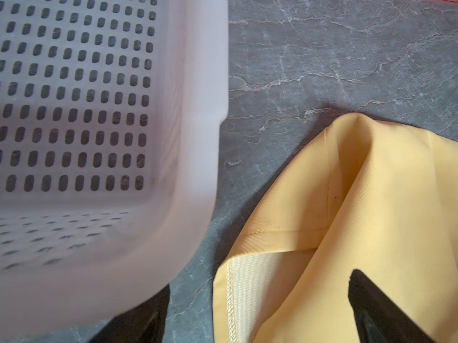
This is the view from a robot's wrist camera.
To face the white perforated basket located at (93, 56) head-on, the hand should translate 134 mm to the left and 81 mm up.
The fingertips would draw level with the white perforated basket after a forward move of 127 mm.
